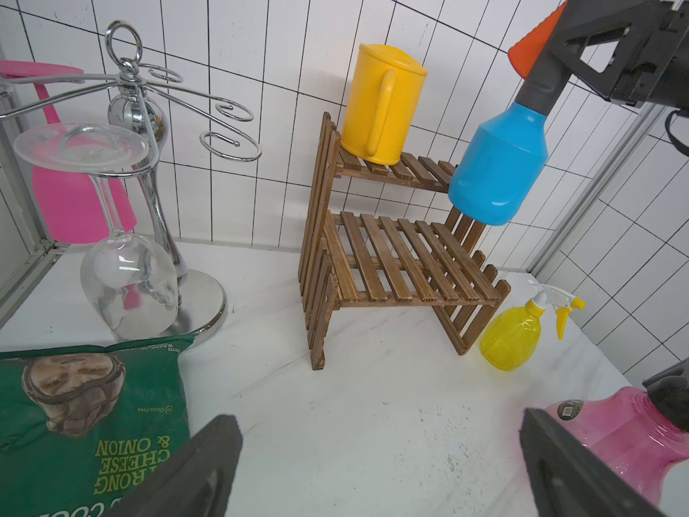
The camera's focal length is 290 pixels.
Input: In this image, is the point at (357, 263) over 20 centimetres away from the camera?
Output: yep
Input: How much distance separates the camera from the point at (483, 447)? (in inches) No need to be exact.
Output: Approximately 16 inches.
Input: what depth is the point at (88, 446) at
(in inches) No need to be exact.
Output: That's 11 inches.
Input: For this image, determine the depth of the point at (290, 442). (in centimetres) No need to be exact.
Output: 37 centimetres or so.
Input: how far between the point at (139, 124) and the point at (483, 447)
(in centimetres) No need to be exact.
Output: It comes to 56 centimetres.
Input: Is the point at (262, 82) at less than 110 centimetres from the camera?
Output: yep
